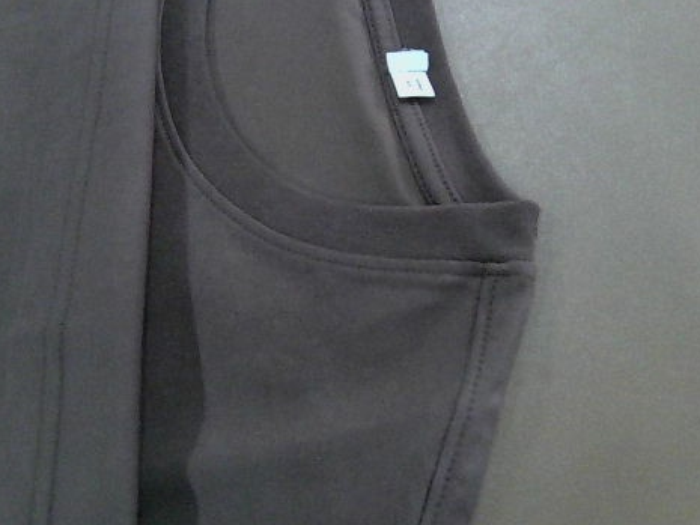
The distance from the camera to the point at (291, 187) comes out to 0.216 meters.
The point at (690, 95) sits 0.217 meters from the camera.
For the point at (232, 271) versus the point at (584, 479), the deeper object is the point at (232, 271).
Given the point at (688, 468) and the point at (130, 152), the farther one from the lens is the point at (130, 152).
